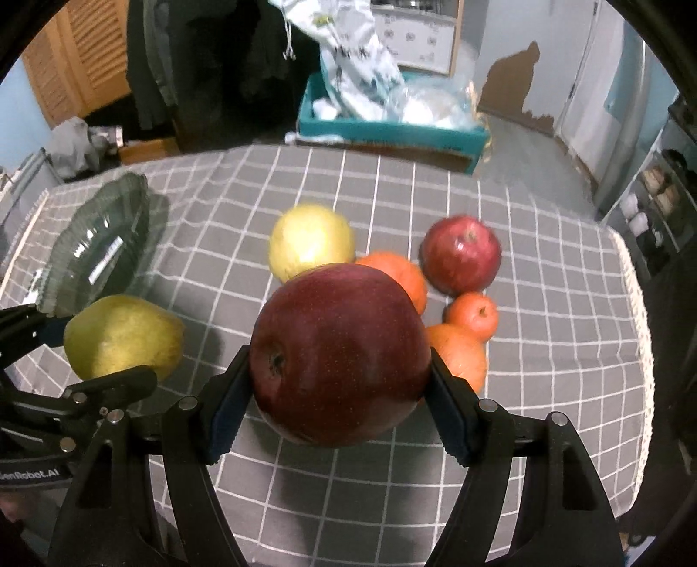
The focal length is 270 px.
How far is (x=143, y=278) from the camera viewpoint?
21.6 centimetres

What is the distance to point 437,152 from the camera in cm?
42.6

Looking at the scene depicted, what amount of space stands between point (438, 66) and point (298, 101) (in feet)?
1.23

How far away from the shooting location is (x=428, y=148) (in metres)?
0.42

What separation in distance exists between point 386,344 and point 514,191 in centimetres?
30.2

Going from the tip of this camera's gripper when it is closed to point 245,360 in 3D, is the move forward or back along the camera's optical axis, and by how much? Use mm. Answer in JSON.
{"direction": "back", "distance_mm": 30}

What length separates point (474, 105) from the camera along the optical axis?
338 mm

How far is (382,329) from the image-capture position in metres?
0.08

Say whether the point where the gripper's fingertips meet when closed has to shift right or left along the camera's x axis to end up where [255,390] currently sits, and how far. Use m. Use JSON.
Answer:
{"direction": "left", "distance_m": 0.032}

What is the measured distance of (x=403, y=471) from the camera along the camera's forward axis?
15.3cm

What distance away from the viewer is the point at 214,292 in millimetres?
219

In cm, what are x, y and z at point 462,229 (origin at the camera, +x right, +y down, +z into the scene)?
(10.0, -4.2, 19.5)

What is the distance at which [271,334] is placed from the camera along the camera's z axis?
9.0 centimetres

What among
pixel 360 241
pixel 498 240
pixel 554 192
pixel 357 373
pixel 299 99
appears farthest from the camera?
pixel 554 192

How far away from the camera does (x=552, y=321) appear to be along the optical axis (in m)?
0.21

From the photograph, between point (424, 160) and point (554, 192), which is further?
point (554, 192)

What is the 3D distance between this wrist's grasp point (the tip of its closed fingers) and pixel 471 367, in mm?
91

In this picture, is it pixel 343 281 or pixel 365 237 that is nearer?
pixel 343 281

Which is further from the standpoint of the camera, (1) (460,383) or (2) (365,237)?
(2) (365,237)

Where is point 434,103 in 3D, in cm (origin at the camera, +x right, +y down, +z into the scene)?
(18.2, -33.5, 39.9)

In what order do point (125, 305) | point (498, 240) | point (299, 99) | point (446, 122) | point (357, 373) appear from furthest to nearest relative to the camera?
point (299, 99)
point (446, 122)
point (498, 240)
point (125, 305)
point (357, 373)

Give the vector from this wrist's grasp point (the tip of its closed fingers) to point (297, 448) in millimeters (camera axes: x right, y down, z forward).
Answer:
(-29, 83, 37)

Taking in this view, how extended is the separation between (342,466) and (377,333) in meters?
0.14

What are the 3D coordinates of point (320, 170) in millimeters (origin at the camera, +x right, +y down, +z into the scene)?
(-19, -126, 287)

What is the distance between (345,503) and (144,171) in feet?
1.57

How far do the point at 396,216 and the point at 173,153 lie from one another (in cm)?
80.7

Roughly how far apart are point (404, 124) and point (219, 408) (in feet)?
1.50
